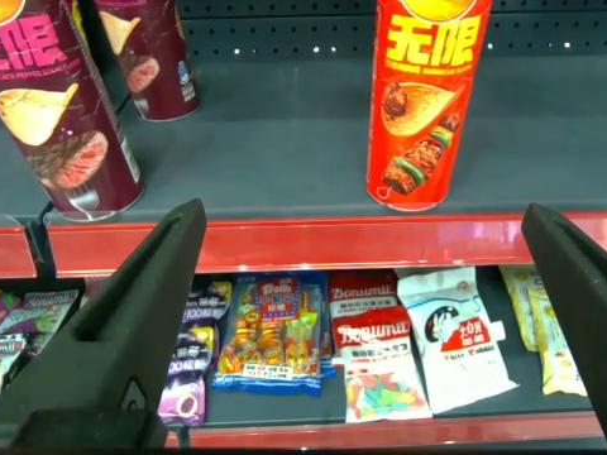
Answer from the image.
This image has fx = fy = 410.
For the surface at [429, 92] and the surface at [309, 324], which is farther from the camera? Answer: surface at [309, 324]
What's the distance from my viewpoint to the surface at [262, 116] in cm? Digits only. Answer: 42
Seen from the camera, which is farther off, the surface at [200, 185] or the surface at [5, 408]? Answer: surface at [200, 185]
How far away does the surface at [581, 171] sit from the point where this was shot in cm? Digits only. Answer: 33
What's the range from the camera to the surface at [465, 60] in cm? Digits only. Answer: 23
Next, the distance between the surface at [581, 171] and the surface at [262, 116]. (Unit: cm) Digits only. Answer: 29
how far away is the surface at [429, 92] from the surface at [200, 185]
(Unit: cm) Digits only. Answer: 19
